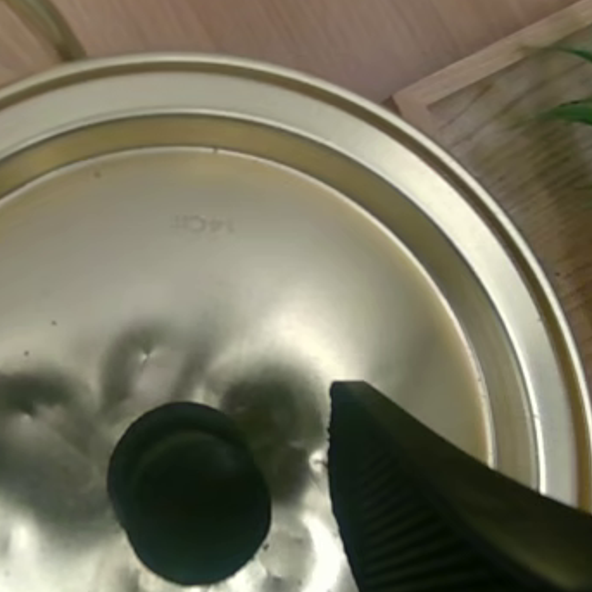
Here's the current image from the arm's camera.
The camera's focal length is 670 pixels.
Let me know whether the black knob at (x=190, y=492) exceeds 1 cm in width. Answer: yes
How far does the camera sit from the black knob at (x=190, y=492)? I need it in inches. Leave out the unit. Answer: 4.1
